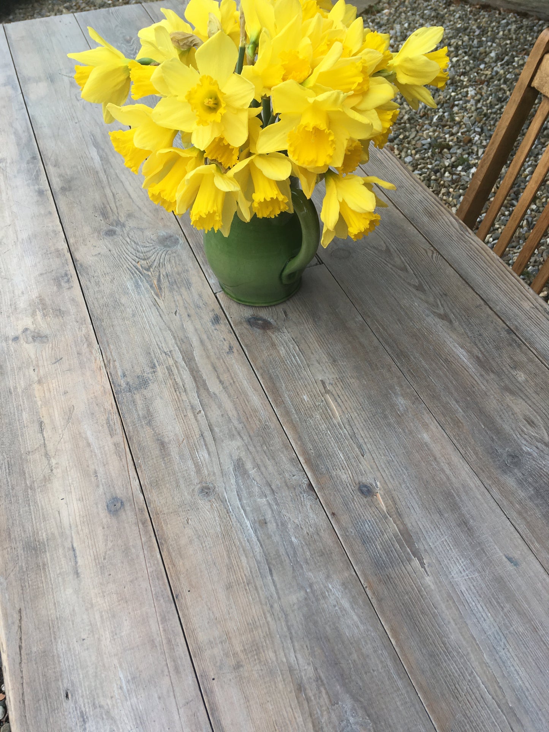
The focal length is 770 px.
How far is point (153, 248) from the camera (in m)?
1.033
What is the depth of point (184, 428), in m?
0.838
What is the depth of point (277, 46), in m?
0.705
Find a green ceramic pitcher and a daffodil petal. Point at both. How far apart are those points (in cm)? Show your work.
Green ceramic pitcher: pixel (265, 254), depth ≈ 87.3 cm
Daffodil petal: pixel (217, 58), depth ≈ 68.6 cm
Offset in the image plane ≈ 15.2 cm
Depth offset = 87.3 - 68.6 = 18.7 cm
Total distance = √(offset in the image plane² + depth offset²) = √(15.2² + 18.7²) = 24.1 cm
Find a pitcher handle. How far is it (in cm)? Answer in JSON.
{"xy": [307, 236], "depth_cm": 83.5}
